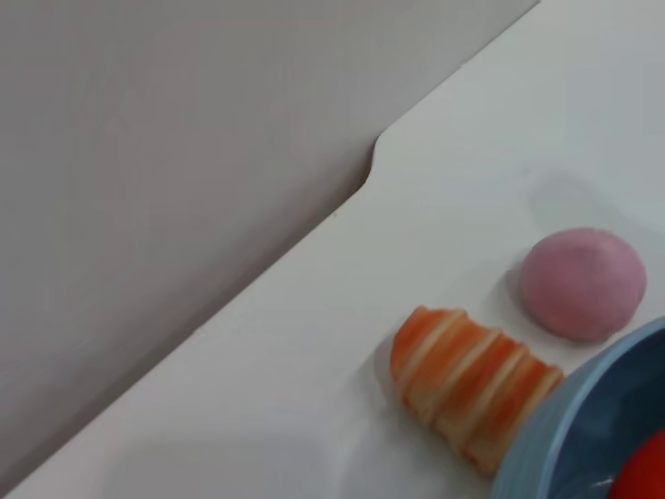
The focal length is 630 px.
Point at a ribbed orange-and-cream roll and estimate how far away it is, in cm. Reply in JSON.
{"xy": [472, 384], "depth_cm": 29.7}
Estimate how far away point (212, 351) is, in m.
0.350
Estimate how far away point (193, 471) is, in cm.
30.9
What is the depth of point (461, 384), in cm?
29.8
